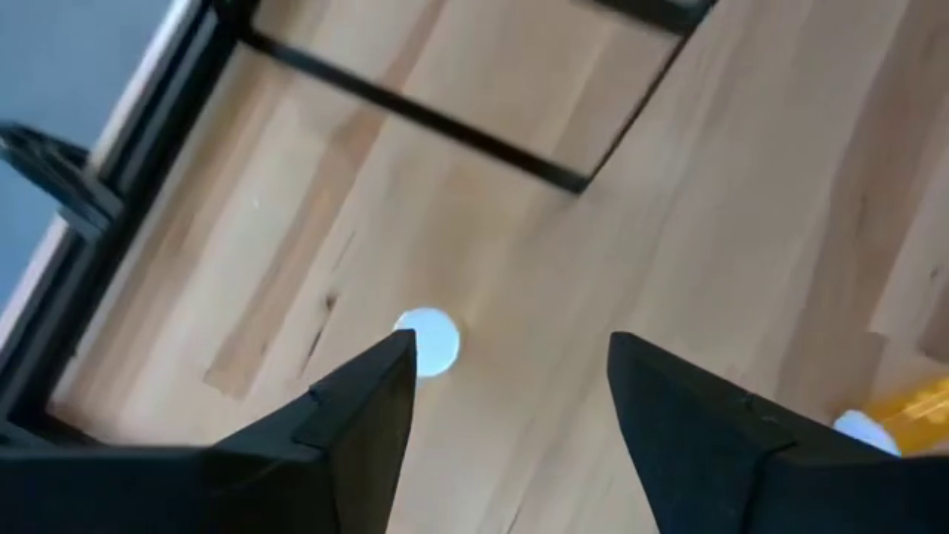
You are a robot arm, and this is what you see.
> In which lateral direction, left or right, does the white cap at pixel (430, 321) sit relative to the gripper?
left
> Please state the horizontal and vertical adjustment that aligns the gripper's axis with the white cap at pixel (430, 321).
3.5 centimetres left; 5.3 centimetres down
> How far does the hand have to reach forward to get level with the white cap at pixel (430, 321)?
12.7 centimetres
